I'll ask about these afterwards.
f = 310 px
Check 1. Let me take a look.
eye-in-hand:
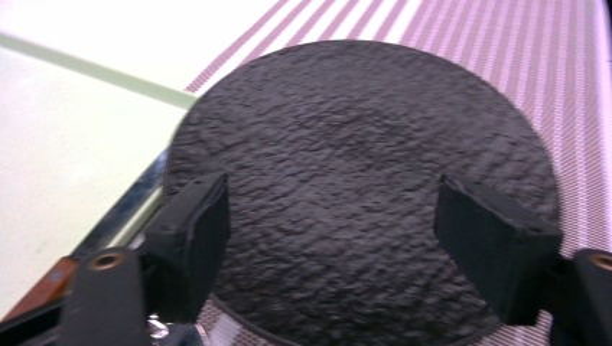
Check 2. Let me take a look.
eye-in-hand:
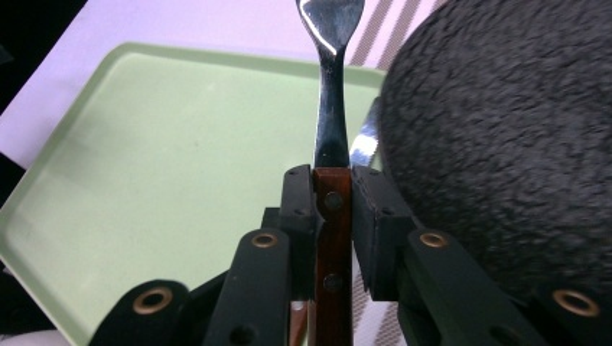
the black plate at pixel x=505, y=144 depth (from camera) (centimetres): 16.9
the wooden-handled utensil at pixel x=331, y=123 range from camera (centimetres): 10.4
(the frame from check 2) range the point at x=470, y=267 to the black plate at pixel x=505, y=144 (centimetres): 13.7
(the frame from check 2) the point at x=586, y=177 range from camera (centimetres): 14.9
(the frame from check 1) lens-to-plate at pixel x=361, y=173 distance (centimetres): 18.2
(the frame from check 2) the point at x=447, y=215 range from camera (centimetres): 15.8
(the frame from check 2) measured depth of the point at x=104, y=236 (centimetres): 27.9
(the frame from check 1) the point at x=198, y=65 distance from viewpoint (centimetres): 26.6
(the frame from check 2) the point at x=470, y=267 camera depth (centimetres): 6.1
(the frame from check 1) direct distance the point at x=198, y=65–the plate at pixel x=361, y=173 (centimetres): 17.5
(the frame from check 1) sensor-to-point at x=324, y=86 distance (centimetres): 22.2
